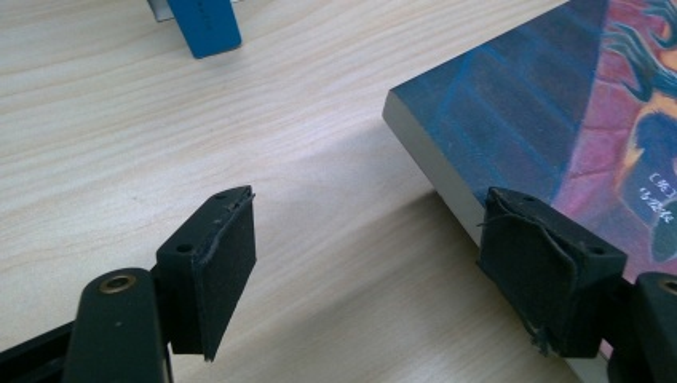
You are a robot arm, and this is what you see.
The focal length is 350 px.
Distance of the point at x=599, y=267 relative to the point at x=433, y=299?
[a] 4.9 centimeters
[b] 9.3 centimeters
[b]
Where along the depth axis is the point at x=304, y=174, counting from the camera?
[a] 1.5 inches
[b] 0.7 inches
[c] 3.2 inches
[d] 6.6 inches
[d]
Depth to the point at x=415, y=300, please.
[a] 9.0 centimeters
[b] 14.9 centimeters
[b]
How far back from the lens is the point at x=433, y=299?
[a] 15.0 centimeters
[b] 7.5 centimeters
[a]
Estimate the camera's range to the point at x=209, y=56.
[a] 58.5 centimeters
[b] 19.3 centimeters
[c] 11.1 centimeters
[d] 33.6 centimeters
[b]
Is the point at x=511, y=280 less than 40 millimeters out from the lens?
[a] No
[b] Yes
[a]
